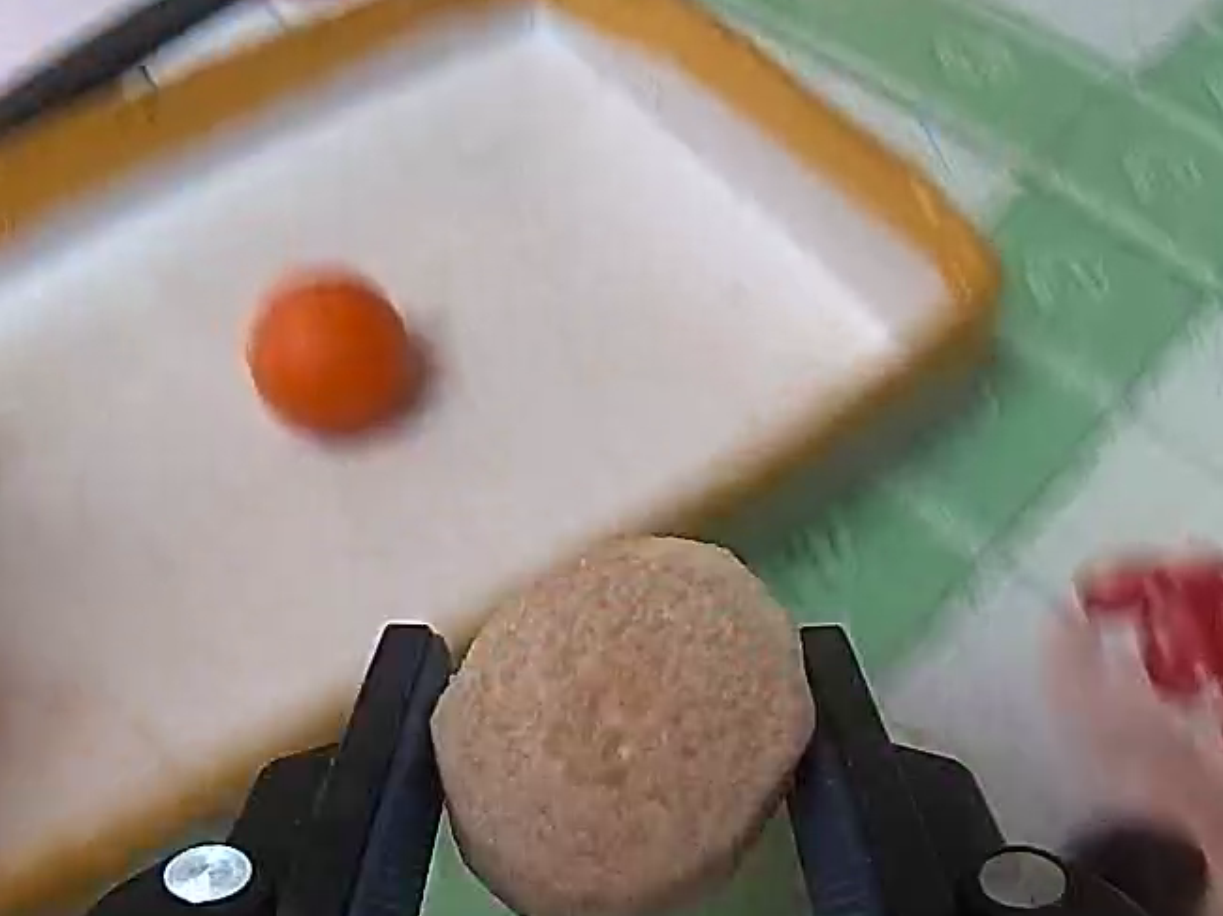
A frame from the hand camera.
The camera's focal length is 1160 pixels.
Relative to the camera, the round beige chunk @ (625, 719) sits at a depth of 4.0 in.
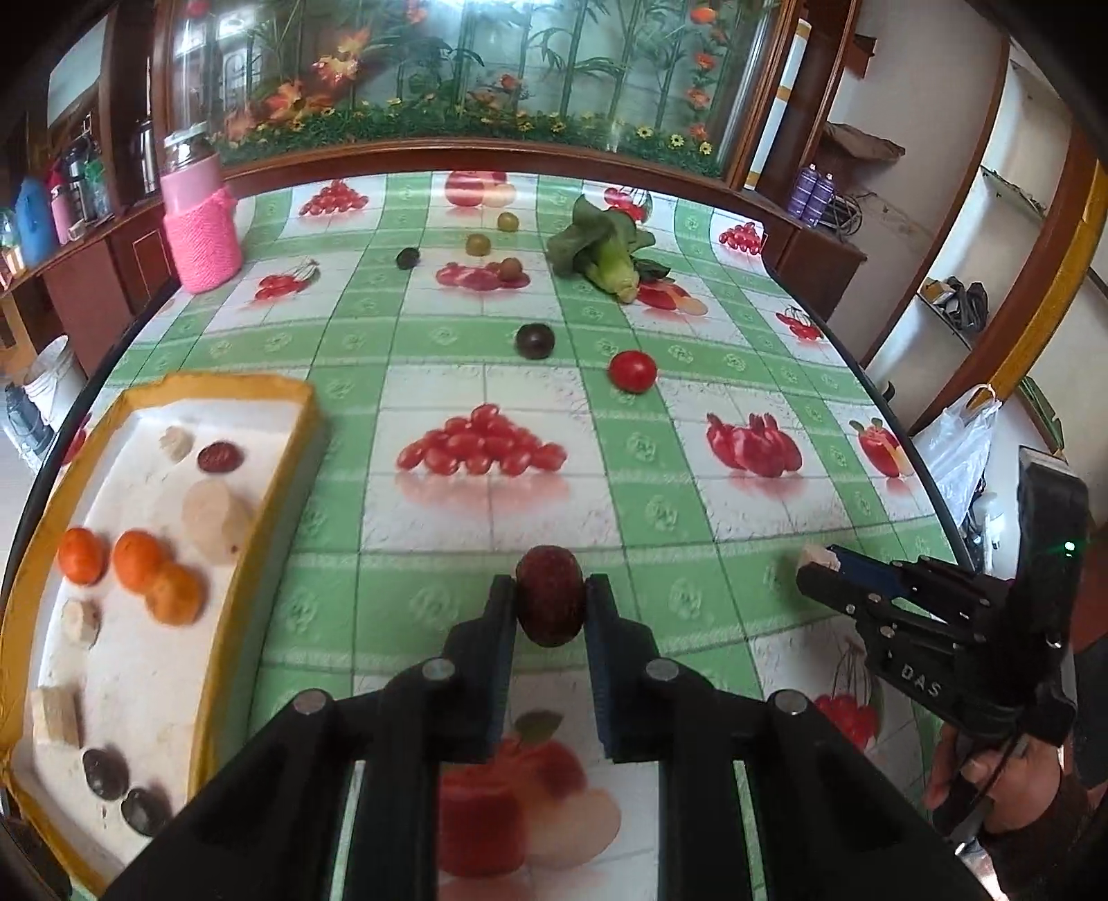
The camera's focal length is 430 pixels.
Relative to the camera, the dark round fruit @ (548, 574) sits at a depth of 4.7 in.
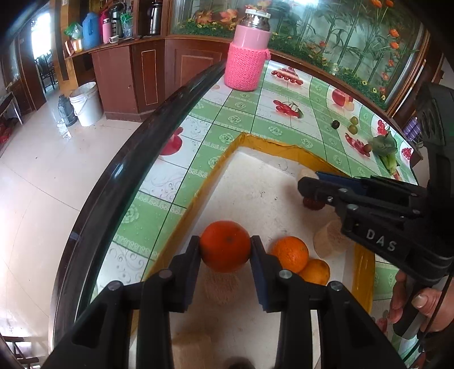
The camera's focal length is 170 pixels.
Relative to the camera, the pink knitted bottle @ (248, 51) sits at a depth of 9.3 in.
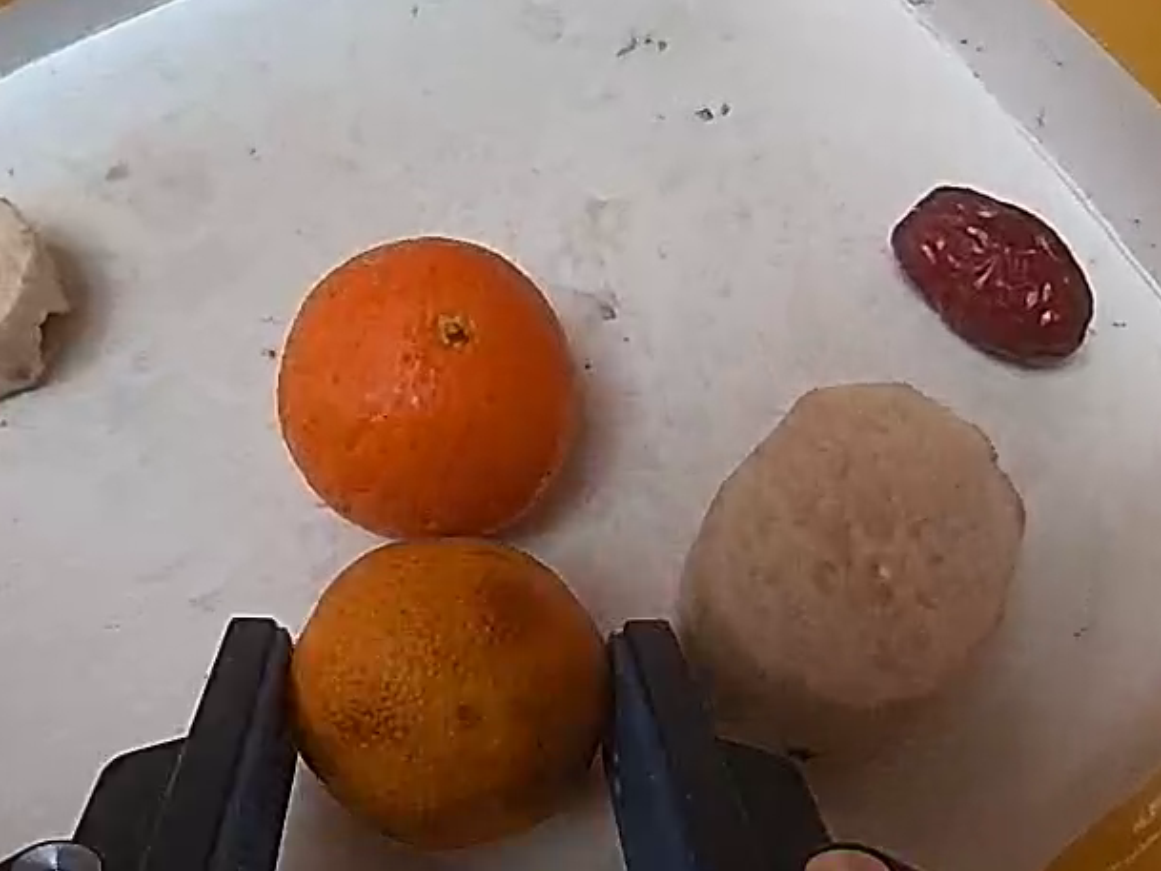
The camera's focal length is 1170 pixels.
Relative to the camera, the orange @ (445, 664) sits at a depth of 4.1 in.
